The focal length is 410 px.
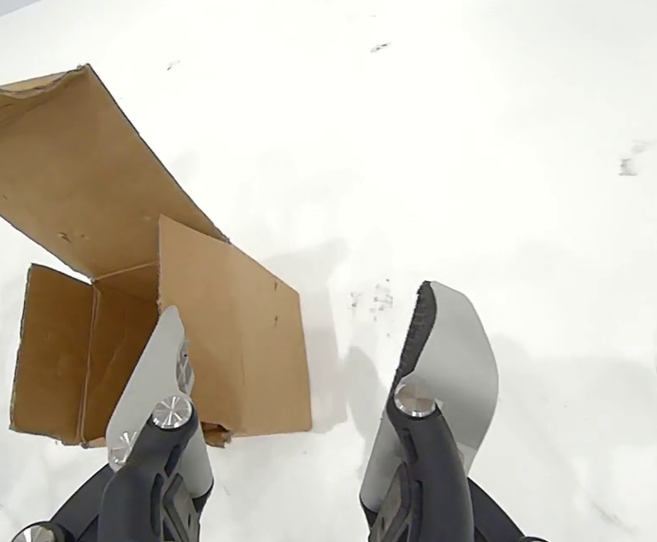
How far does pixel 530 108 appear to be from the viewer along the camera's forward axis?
0.748 ft

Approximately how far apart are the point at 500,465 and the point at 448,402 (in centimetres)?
12.9

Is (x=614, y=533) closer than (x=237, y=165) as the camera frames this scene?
Yes

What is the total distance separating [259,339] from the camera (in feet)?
0.61

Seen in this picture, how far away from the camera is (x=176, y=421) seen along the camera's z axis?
8.1cm

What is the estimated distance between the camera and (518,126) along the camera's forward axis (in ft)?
0.75

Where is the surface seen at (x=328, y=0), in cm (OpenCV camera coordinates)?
(-0.3, -19.1, 30.1)

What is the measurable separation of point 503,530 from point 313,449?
0.510 ft

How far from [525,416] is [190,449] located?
0.16 metres

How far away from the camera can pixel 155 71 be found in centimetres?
34.4

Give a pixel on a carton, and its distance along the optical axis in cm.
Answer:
[239,347], 16.7 cm

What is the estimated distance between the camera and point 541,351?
19.1 cm

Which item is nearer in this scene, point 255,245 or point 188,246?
point 188,246

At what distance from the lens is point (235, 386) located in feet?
0.51

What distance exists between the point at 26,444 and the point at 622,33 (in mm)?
462

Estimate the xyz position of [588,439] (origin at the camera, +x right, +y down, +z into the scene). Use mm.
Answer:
(112, 73, 174)

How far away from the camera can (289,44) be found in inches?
11.83

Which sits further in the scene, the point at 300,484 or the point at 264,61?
the point at 264,61
